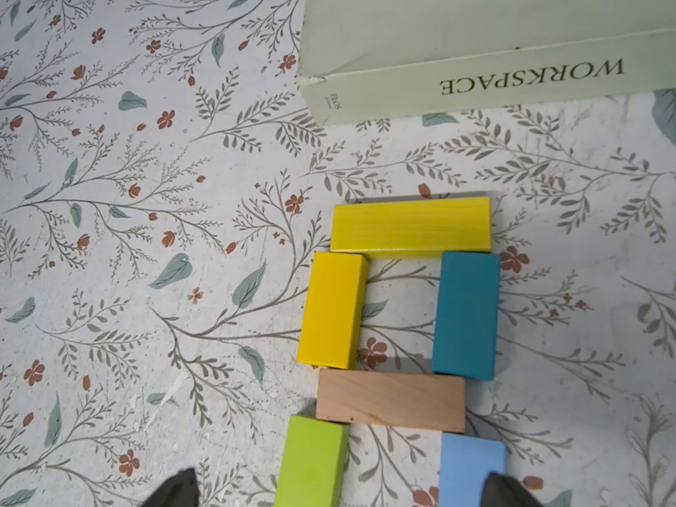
**If the photo is rotated 90 degrees clockwise, which ends up farther right: the light-blue block at (471,458) or the yellow bar at (411,228)?**
The yellow bar

**Starting at the light-blue block at (471,458) in the picture, which direction, right or left, leads horizontally to the tan block at (359,396)?**
Left

